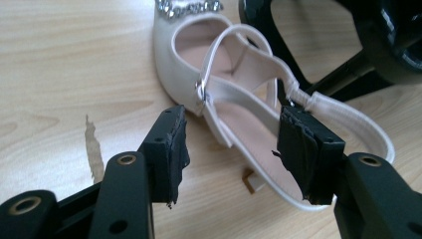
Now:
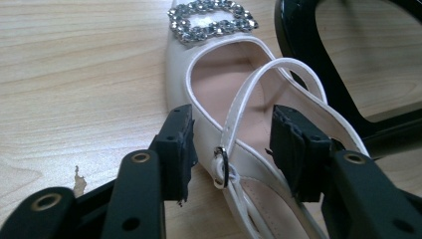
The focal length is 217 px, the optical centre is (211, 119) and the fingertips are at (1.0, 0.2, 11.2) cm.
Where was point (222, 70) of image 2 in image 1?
[198, 43]
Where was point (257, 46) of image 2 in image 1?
[223, 23]
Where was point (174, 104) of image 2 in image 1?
[163, 67]
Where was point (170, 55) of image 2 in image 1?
[157, 30]
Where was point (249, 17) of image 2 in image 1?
[216, 1]
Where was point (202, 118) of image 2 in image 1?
[185, 69]
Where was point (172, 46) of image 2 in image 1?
[158, 23]
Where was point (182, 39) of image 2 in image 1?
[167, 16]
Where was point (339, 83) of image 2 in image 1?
[290, 58]
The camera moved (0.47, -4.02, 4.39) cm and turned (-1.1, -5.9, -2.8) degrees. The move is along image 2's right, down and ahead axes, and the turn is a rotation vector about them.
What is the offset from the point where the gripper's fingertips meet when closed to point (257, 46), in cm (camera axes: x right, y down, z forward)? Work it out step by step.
Match in image 1: (223, 23)
Lens distortion: small
Without the rotation = (223, 23) rotated by (1.1, 5.9, 2.8) degrees = (251, 18)
Disparity in y = 18 - 46 = -28 px
Pixels from centre = 18 - 119 = -101 px
Depth = (focal length * move down - pixels from centre * move ahead) / disparity = (217 * (-4.02) - (-101) * 4.39) / (-28) = (-872.34 - (-443.39)) / (-28) = -428.95 / (-28) = 15.3 cm
Right of the camera = (x - centre x) * depth / focal length = (257 - 211) * 15.3 / 217 = 3.2 cm
Down from the camera = (y - centre y) * depth / focal length = (46 - 119) * 15.3 / 217 = -5.1 cm
Offset = (right, down, depth) - fingertips = (3.2, -5.1, 15.3) - (1.0, 0.2, 11.2) = (2.2, -5.3, 4.1) cm
Would the fingertips close on that exact spot? no
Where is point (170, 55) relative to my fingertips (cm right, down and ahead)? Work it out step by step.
Match in image 1: (157, 30)
Lens distortion: small
Without the rotation = (157, 30) rotated by (1.1, 5.9, 2.8) degrees = (184, 25)
Disparity in y = 25 - 55 = -30 px
Pixels from centre = 25 - 119 = -94 px
Depth = (focal length * move down - pixels from centre * move ahead) / disparity = (217 * (-4.02) - (-94) * 4.39) / (-30) = (-872.34 - (-412.66)) / (-30) = -459.68 / (-30) = 15.3 cm
Right of the camera = (x - centre x) * depth / focal length = (170 - 211) * 15.3 / 217 = -2.9 cm
Down from the camera = (y - centre y) * depth / focal length = (55 - 119) * 15.3 / 217 = -4.5 cm
Offset = (right, down, depth) - fingertips = (-2.9, -4.5, 15.3) - (1.0, 0.2, 11.2) = (-3.9, -4.7, 4.1) cm
Would the fingertips close on that exact spot? no
